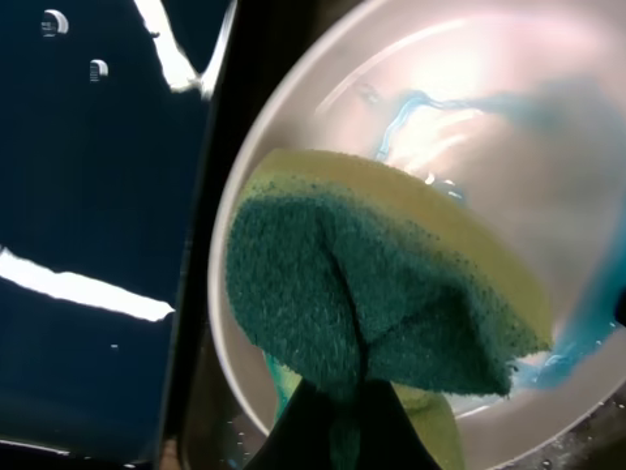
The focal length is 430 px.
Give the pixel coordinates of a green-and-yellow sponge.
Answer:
[373,300]

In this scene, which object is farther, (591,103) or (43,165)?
(43,165)

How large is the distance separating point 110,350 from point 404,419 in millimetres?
176

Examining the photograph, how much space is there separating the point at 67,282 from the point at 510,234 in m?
0.194

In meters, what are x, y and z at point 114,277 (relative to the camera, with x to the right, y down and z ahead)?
(-0.086, 0.019, 0.192)

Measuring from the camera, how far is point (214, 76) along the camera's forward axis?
16.3cm

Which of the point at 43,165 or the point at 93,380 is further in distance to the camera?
the point at 93,380

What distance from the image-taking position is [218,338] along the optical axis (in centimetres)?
16.9

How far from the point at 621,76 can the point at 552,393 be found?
0.143 metres

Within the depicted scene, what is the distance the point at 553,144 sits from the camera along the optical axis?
163mm

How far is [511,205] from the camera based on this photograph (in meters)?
0.171

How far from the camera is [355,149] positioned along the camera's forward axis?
160 mm

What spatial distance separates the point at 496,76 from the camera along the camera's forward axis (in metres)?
0.155

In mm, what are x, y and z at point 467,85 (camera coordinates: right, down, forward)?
(59, -57, 157)

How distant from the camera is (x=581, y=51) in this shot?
148mm

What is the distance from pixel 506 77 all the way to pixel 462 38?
0.023 metres

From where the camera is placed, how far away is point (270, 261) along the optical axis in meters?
0.094
